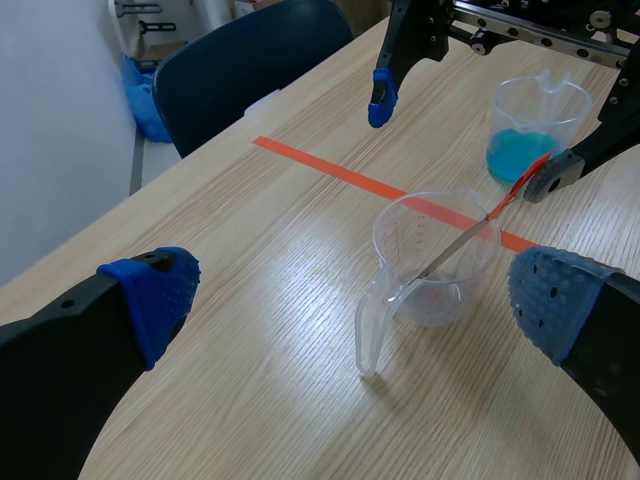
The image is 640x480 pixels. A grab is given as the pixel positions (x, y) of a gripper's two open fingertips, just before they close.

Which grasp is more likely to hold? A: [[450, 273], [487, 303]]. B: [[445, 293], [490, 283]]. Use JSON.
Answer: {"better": "A", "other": "too_narrow"}

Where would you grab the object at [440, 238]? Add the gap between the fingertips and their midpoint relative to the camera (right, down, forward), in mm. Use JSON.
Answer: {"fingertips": [[432, 278], [463, 312]], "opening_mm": 36, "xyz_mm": [93, 36, 295]}

